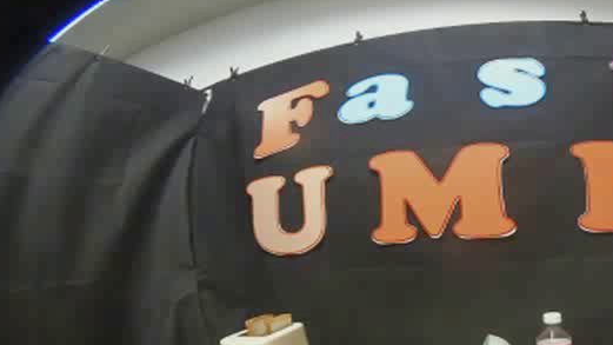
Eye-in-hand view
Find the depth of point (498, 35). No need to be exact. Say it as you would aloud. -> Ninety-one centimetres.
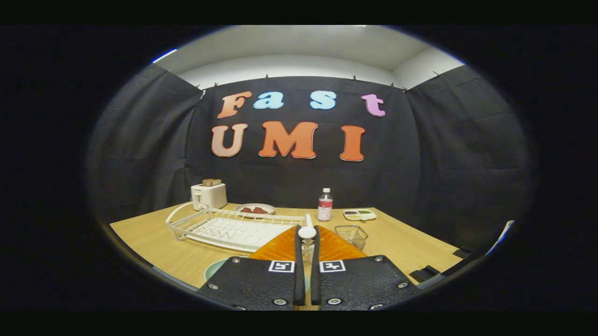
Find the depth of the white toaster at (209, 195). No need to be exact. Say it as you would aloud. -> Sixty-two centimetres.
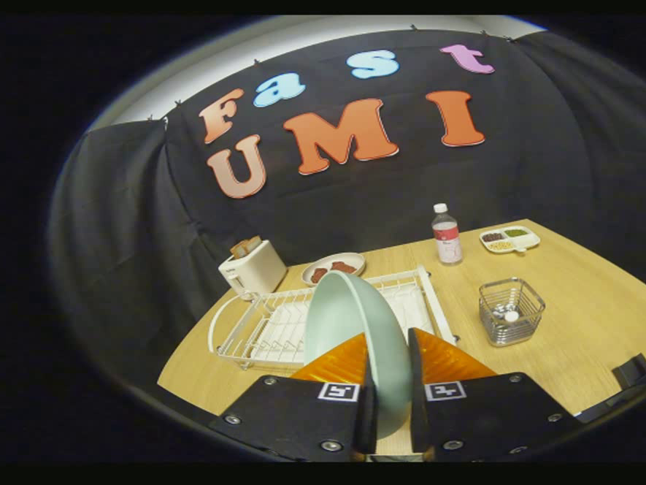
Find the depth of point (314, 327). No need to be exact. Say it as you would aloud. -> Twenty-four centimetres.
